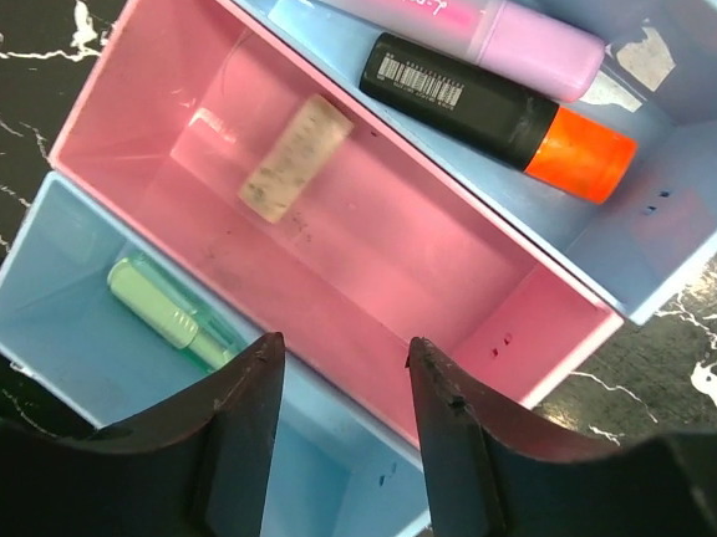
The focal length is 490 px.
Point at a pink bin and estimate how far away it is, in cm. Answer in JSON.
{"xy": [385, 255], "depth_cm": 21.5}
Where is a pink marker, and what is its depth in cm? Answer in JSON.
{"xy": [468, 22], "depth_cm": 17.3}
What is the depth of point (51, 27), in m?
0.217
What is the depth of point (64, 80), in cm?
22.2
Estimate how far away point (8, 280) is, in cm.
17.1
